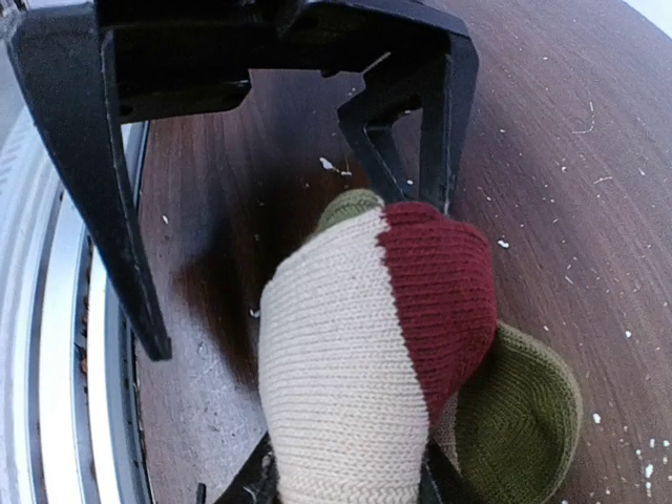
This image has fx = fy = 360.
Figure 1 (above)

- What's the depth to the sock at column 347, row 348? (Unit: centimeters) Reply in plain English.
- The camera is 6.5 centimetres from the sock at column 347, row 348.
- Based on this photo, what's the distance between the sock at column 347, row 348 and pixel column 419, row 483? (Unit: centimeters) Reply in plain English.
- They're about 3.6 centimetres apart.
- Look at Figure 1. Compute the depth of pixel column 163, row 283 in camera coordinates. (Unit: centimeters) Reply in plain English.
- That's 13.2 centimetres.
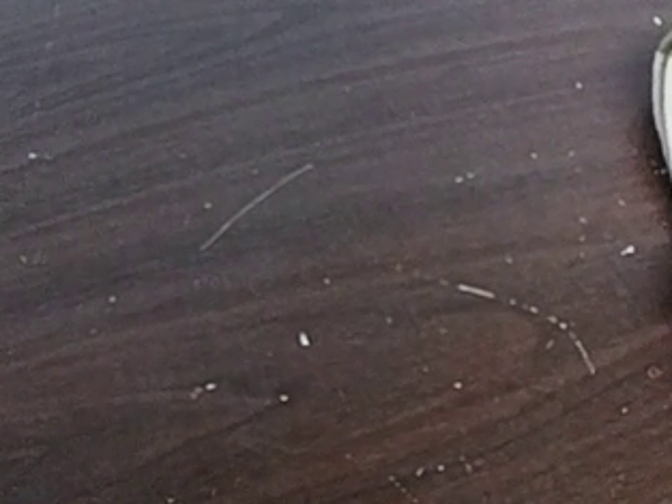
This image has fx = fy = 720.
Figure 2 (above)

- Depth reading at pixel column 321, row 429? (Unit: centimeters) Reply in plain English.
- Roughly 21.6 centimetres from the viewpoint.
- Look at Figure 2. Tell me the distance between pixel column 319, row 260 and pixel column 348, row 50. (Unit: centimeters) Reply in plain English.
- approx 11.9 centimetres
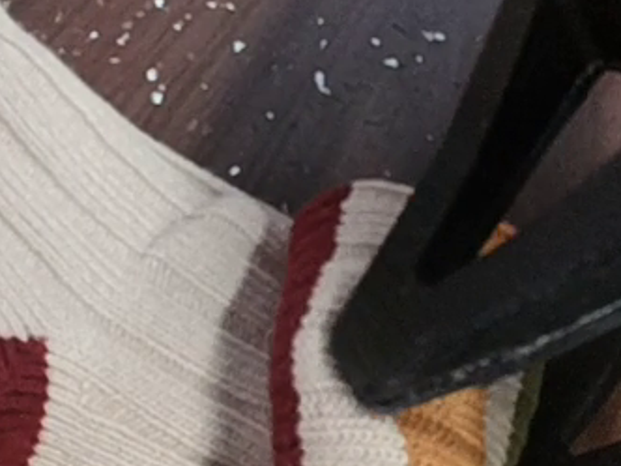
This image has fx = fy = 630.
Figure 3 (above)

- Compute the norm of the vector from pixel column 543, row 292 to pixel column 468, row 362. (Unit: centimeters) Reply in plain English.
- Estimated: 1.2 centimetres.
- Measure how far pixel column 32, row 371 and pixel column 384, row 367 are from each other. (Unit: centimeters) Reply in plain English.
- Around 5.2 centimetres.
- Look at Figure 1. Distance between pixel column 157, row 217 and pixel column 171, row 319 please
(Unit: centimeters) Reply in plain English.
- Somewhere around 5.1 centimetres.
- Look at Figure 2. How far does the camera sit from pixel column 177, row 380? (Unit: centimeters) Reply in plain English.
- It's about 22.9 centimetres away.
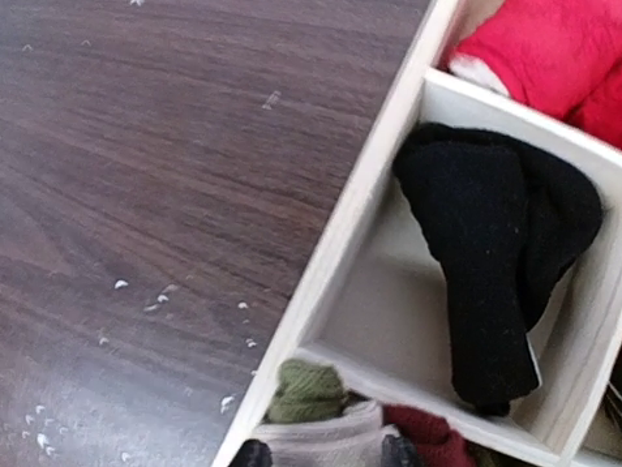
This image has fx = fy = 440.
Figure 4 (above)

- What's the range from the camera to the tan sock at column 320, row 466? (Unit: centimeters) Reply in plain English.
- It's roughly 9.3 centimetres from the lens.
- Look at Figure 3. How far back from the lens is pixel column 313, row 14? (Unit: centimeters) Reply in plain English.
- Its depth is about 15.6 centimetres.
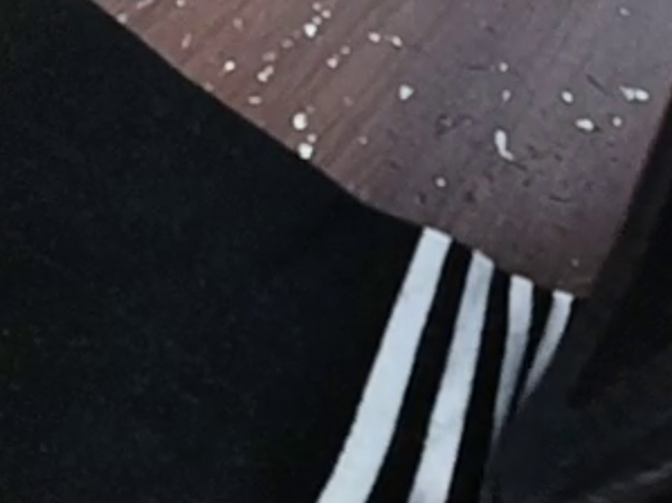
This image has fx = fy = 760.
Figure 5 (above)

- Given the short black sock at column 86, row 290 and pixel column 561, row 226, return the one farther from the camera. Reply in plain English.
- I'd go with pixel column 561, row 226.
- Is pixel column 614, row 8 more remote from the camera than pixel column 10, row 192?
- yep
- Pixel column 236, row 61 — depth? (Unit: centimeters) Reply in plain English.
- Maybe 13.1 centimetres.
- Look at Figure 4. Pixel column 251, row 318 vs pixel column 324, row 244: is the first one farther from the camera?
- yep
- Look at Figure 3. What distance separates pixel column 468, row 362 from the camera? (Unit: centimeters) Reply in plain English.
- About 6.8 centimetres.
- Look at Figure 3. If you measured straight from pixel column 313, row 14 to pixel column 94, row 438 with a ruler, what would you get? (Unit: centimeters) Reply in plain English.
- They're about 11.6 centimetres apart.
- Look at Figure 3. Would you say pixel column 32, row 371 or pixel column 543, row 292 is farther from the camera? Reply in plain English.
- That's pixel column 32, row 371.
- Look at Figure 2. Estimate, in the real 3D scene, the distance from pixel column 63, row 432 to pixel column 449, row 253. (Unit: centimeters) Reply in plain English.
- About 14.5 centimetres apart.
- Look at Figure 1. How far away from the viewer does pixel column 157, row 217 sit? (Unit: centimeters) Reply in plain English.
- Around 14.8 centimetres.
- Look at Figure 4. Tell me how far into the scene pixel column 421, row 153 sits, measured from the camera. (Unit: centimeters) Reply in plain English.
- Roughly 12.3 centimetres from the viewpoint.
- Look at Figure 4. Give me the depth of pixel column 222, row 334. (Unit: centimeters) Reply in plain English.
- Estimated at 16.6 centimetres.
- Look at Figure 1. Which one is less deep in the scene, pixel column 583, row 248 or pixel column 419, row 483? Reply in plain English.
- Pixel column 419, row 483 is the nearer one.
